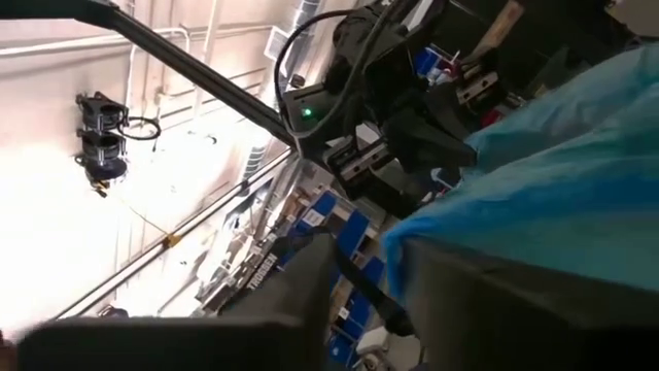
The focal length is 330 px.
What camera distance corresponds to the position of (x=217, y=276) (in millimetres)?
4548

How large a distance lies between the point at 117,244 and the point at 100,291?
1192 mm

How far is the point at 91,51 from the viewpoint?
233.9 centimetres

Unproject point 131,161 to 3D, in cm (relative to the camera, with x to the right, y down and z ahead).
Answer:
(-193.5, -26.0, 321.6)

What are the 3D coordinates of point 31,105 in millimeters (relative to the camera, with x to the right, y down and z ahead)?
(-1982, -546, 2187)

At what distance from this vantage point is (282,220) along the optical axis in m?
4.56

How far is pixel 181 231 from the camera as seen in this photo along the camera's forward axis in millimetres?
3286

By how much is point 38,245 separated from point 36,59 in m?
1.64

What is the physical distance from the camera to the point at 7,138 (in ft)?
7.11

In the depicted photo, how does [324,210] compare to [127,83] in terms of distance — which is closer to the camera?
[127,83]

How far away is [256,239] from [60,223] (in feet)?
7.24

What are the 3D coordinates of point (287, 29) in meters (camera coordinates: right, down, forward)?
(-0.525, -1.941, 4.066)

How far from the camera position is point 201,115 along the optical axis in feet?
12.45

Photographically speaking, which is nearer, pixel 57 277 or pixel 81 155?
pixel 81 155

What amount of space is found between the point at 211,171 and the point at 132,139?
180.0 centimetres

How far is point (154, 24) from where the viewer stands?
2637 mm

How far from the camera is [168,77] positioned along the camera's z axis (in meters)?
3.15

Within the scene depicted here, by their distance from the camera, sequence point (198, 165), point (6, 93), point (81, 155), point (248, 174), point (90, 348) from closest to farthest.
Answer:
point (90, 348) < point (6, 93) < point (81, 155) < point (198, 165) < point (248, 174)

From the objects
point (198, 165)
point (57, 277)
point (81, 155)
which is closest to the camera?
point (81, 155)

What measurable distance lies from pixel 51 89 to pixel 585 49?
2.91 m

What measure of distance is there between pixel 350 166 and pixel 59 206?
340.6 cm

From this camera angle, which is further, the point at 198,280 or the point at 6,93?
the point at 198,280

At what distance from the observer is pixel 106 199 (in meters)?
3.25
